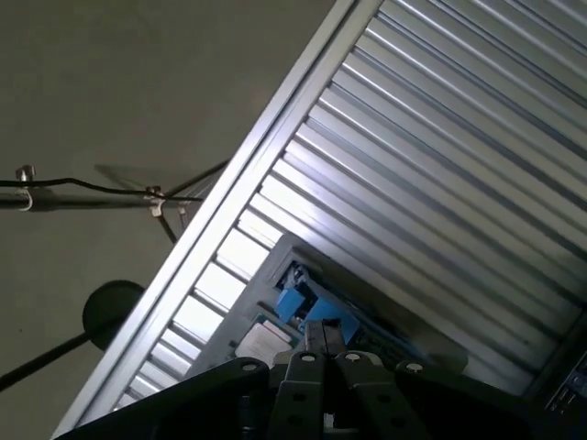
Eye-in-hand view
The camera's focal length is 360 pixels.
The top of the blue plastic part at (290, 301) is 154 mm above the tabletop.
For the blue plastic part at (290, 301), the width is 12 mm.
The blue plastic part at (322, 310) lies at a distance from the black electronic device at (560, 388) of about 292 mm.
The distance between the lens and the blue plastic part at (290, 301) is 197 mm.
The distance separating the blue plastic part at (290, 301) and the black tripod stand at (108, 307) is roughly 1162 mm.
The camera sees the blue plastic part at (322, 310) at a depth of 190 mm.
